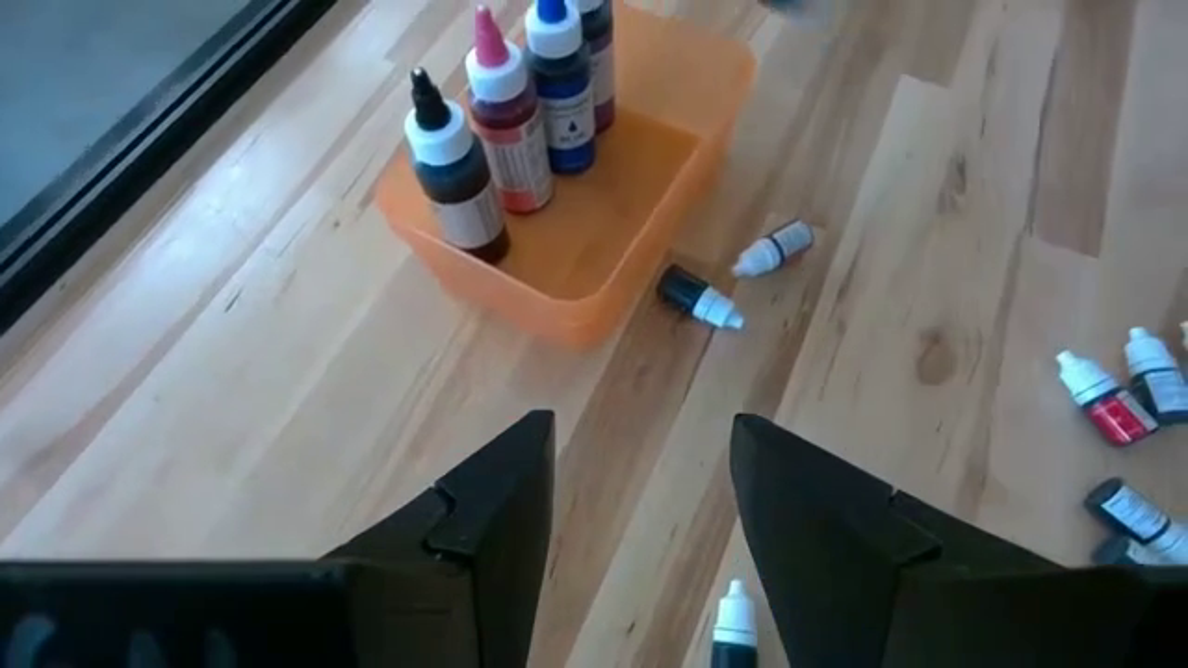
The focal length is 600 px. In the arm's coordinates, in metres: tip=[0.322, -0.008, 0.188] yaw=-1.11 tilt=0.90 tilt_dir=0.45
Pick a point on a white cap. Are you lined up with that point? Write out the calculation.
White cap: at (442, 145)
Spot straight below the gripper: (621, 599)
Gap right in the image ≈ -0.079 m
Gap up in the image ≈ 0.170 m
Image right, in the arm's axes = (cos(yaw), sin(yaw)) = (cos(-1.11), sin(-1.11)) = (0.445, -0.896)
Image up, in the arm's axes = (-sin(yaw), cos(yaw)) = (0.896, 0.445)
Move = gap right * image right + gap up * image up = -0.079 * (0.445, -0.896) + 0.170 * (0.896, 0.445) = (0.117, 0.146) m
New position = tip + move = (0.322, -0.008) + (0.117, 0.146) = (0.439, 0.138) m
Distance to move = sqrt(0.117^2 + 0.146^2) = 0.187 m
Lined up (within 0.02 m)? 0.187 >= 0.02, so no
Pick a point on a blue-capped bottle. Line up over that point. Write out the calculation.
Blue-capped bottle: at (559, 52)
Spot straight below the gripper: (621, 599)
Gap right in the image ≈ -0.029 m
Gap up in the image ≈ 0.236 m
Image right, in the arm's axes = (cos(yaw), sin(yaw)) = (cos(-1.11), sin(-1.11)) = (0.445, -0.896)
Image up, in the arm's axes = (-sin(yaw), cos(yaw)) = (0.896, 0.445)
Move = gap right * image right + gap up * image up = -0.029 * (0.445, -0.896) + 0.236 * (0.896, 0.445) = (0.199, 0.131) m
New position = tip + move = (0.322, -0.008) + (0.199, 0.131) = (0.521, 0.123) m
Distance to move = sqrt(0.199^2 + 0.131^2) = 0.238 m
Lined up already (within 0.02 m)? 0.238 >= 0.02, so no
